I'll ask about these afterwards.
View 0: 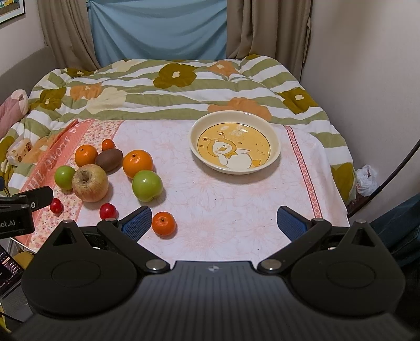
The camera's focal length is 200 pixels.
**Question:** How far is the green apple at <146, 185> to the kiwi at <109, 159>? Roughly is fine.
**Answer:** Approximately 12 cm.

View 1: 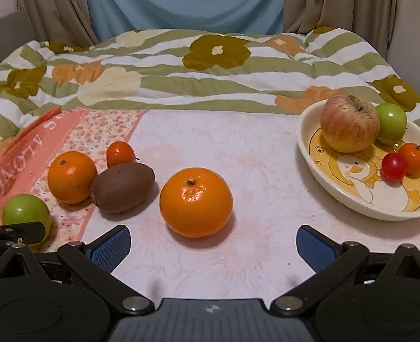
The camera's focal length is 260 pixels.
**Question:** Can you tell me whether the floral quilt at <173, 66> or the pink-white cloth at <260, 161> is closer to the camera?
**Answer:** The pink-white cloth.

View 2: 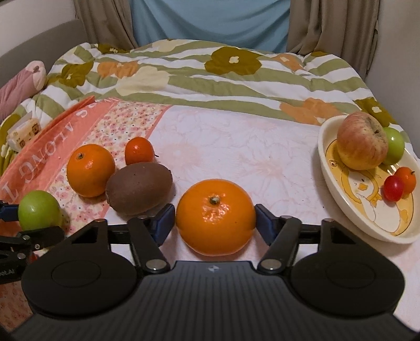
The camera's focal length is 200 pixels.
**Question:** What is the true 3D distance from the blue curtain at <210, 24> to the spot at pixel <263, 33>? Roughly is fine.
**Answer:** Approximately 38 cm.

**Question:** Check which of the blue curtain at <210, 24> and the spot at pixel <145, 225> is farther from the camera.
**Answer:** The blue curtain at <210, 24>.

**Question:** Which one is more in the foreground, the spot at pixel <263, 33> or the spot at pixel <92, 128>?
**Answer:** The spot at pixel <92, 128>.

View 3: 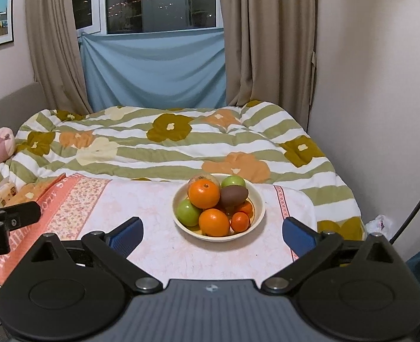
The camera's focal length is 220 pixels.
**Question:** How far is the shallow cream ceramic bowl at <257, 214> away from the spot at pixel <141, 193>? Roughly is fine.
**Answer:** Approximately 29 cm.

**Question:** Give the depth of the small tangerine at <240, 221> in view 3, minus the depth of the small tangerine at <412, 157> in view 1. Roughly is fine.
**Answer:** 16 cm.

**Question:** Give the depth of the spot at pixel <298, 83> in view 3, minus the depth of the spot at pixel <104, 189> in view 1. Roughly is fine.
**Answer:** 118 cm.

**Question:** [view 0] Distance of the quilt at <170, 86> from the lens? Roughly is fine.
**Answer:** Approximately 98 cm.

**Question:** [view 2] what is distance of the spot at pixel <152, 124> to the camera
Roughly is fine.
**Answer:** Approximately 27 cm.

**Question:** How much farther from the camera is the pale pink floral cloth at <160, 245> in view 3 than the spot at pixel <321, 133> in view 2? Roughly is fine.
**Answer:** 21 cm.

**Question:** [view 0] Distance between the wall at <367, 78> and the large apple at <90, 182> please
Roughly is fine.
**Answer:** Approximately 116 cm.

